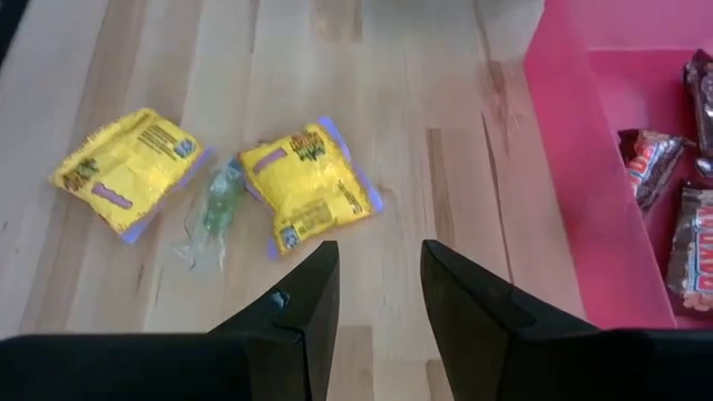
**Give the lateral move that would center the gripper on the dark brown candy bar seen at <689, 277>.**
189 millimetres to the right.

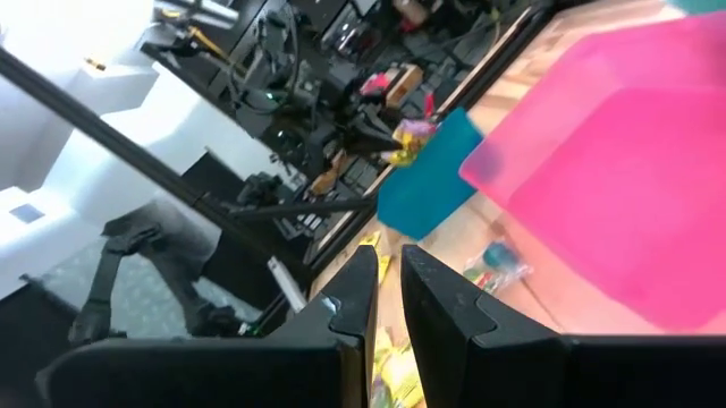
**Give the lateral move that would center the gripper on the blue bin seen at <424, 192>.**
73 millimetres to the right.

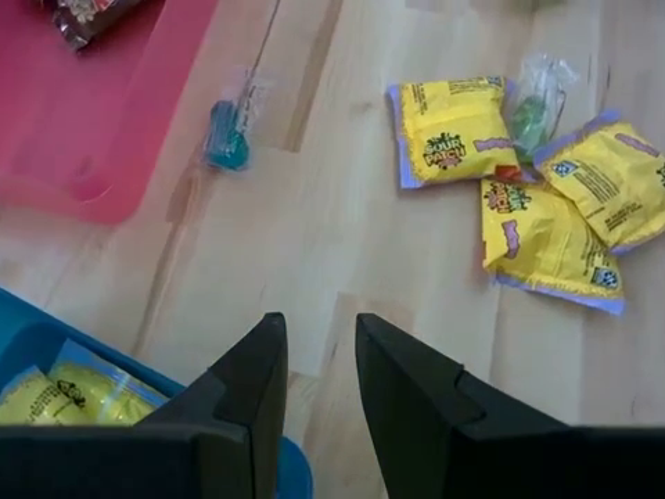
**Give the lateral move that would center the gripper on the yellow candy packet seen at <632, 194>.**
184 millimetres to the right.

